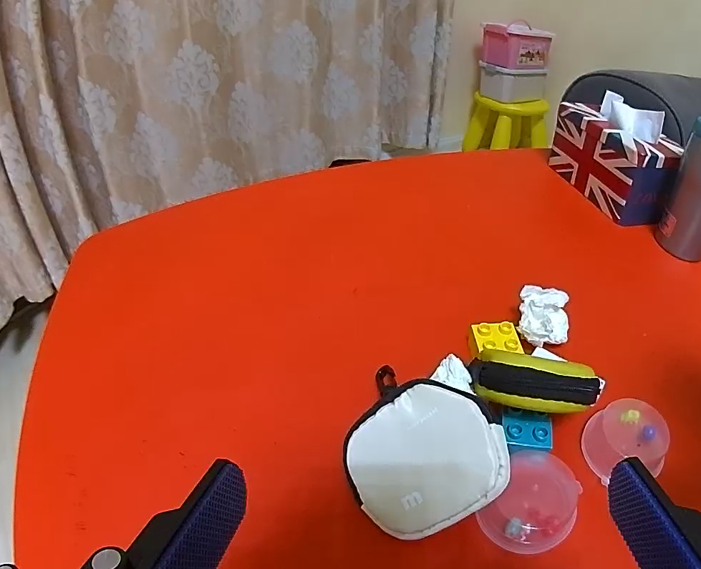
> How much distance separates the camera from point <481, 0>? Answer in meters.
1.241 m
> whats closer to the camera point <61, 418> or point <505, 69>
Point <61, 418>
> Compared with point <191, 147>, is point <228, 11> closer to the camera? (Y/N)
Y
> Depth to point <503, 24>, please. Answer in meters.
1.283 m
